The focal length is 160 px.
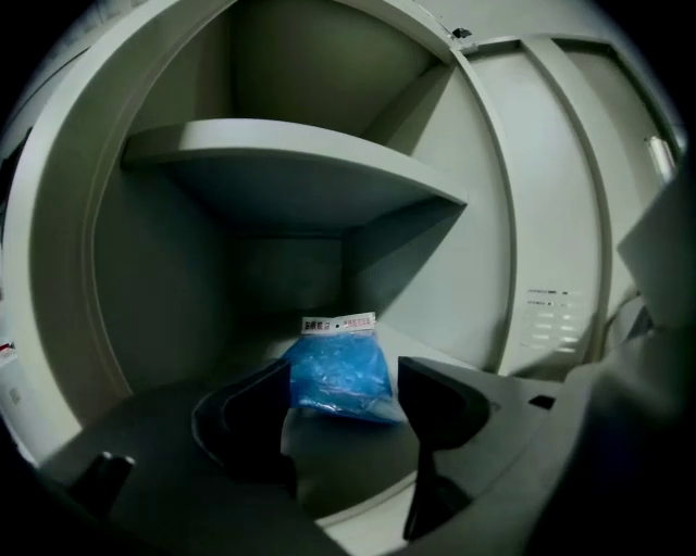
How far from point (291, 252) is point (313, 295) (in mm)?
135

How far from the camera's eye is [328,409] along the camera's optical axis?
11.8 cm

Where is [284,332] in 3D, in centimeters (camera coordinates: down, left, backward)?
(10.5, 12.0, -29.3)

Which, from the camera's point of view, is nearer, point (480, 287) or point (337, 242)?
point (480, 287)

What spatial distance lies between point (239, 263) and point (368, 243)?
31.6 centimetres

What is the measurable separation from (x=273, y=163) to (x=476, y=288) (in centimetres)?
22.4

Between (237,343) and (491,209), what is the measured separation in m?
0.398

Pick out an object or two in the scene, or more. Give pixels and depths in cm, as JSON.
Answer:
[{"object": "blue plastic bag", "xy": [340, 376], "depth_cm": 15.0}]

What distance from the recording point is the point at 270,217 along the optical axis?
0.249m

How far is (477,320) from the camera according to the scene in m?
0.156

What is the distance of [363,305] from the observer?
38.9cm

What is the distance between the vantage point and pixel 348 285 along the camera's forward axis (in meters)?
0.454

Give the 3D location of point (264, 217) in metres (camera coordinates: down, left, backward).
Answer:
(-0.099, 0.136, -0.245)

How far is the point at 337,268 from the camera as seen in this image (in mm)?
480

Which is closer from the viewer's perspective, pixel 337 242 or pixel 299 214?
pixel 299 214

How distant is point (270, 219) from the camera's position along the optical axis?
26.6 cm

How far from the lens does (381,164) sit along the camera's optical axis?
0.098 meters

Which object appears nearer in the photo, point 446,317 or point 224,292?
point 446,317
